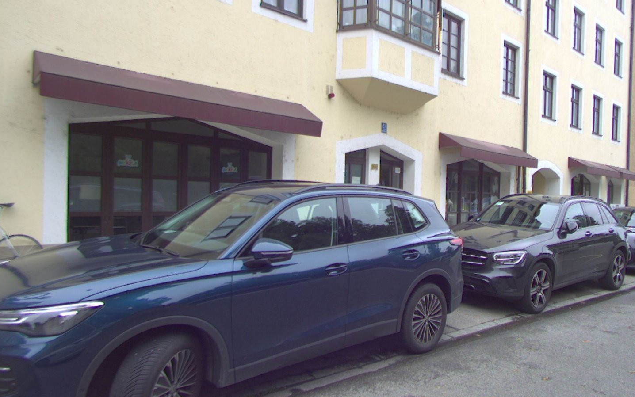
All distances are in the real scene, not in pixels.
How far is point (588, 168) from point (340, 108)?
51.5 ft

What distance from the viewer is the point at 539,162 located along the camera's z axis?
1699cm

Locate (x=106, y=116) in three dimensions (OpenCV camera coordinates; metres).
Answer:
(-3.48, -1.31, 7.53)

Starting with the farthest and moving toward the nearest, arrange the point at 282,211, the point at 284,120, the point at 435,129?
the point at 435,129 > the point at 284,120 > the point at 282,211

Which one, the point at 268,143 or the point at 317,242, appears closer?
the point at 317,242

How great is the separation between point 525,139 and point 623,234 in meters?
9.32

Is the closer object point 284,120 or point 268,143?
point 284,120

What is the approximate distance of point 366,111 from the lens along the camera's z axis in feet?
36.1

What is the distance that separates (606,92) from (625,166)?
4210 millimetres

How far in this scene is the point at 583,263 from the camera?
6.61m

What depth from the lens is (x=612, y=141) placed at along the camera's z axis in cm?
2201

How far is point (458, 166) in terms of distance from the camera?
14803mm

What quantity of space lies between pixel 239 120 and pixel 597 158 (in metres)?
19.9

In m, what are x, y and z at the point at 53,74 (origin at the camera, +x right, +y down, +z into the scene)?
(-3.58, -1.63, 6.23)

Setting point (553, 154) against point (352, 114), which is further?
point (553, 154)

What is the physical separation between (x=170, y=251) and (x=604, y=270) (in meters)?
7.21

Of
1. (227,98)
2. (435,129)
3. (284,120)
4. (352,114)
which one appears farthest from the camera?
(435,129)

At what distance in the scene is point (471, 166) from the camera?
1551 centimetres

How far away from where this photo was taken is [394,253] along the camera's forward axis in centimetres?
406

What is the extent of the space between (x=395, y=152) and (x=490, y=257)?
21.6 feet

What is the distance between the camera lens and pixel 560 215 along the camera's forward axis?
21.6ft

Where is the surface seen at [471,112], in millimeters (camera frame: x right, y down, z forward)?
(5016, -2714, 14031)

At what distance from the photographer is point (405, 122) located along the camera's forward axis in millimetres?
11932
